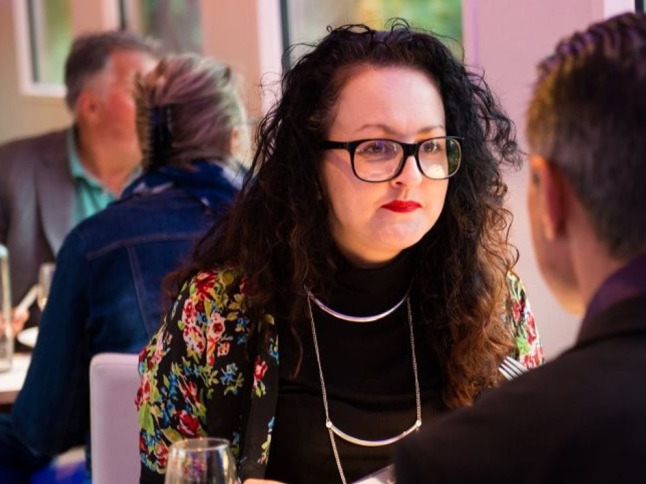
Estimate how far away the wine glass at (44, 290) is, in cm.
357.6
